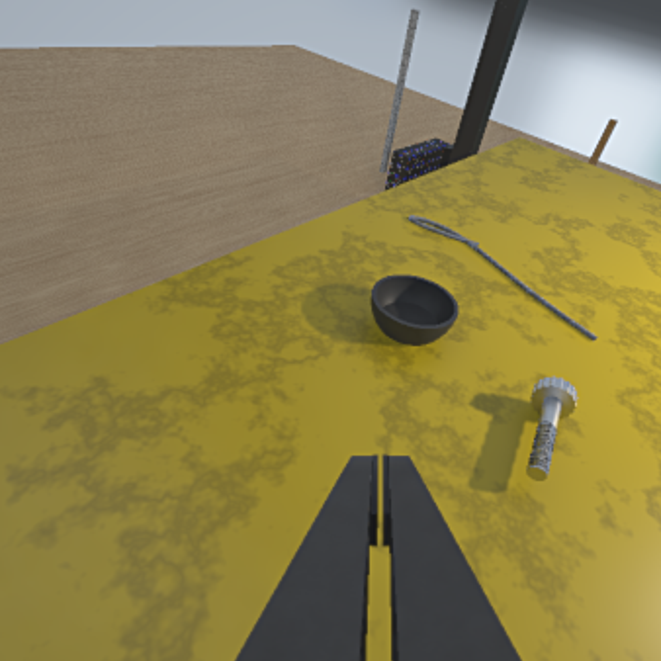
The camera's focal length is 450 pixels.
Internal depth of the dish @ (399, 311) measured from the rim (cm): 2.8
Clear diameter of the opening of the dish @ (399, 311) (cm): 8.2
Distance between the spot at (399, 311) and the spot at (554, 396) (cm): 17.7
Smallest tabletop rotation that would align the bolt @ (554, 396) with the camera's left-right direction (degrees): 60
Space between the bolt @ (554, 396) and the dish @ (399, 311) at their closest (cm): 9.5
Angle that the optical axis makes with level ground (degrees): 40
